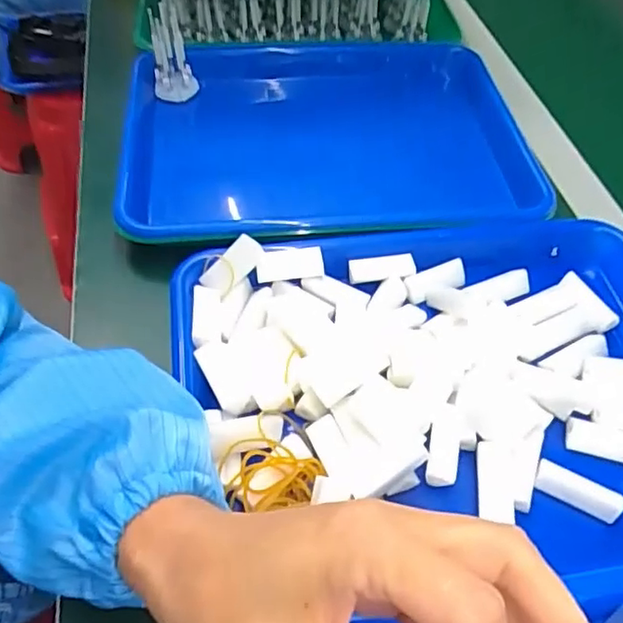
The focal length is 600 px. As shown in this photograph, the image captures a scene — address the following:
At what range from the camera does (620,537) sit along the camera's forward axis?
333 mm

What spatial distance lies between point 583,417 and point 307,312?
0.590 feet

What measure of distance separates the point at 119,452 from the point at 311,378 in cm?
13.4

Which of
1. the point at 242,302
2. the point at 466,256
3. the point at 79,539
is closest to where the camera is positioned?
the point at 79,539

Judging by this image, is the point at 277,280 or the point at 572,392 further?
the point at 277,280

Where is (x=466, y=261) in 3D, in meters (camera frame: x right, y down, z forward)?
(0.115, -0.037, 0.444)

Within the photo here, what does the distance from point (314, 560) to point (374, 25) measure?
0.578m

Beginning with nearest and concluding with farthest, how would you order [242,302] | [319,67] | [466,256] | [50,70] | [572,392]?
[572,392], [242,302], [466,256], [319,67], [50,70]

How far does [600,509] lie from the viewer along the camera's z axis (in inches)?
12.90

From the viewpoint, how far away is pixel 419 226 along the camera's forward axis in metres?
0.431

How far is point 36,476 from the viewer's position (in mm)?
250

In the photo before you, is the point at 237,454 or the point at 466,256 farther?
the point at 466,256

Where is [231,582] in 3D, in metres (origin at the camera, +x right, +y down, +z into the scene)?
(-0.026, 0.087, 0.191)

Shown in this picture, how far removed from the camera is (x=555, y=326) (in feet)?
1.319

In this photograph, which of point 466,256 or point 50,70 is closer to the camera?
point 466,256

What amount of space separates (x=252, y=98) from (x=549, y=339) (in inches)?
14.69

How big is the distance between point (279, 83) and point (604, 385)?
0.400m

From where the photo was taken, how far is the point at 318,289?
40.5cm

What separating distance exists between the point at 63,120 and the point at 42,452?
0.886 metres

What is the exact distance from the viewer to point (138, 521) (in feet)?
0.739

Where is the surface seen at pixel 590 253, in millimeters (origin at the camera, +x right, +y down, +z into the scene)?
(205, -43, 441)

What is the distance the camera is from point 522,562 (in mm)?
187

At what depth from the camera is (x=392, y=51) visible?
1.929 feet
